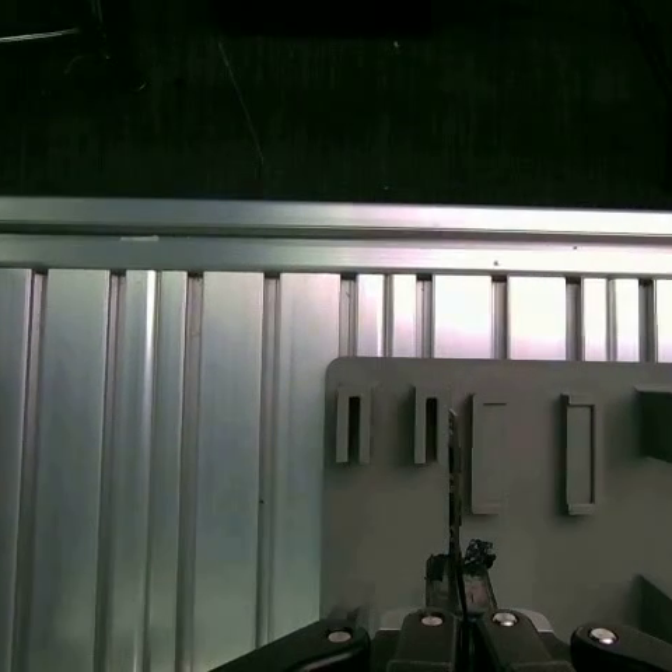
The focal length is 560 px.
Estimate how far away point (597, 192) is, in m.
1.07
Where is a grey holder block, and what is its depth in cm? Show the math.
Location: (353, 399)
Edges: (352, 461), (354, 388)
Size in the image = √((354 − 352)² + (461 − 388)²) = 73 px
Physical size ≈ 3.6 cm
Depth = focal length × physical size ÷ size in the image = 560 × 3.6 ÷ 73 = 27.6 cm
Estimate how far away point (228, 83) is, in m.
1.06
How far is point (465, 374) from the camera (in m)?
0.28
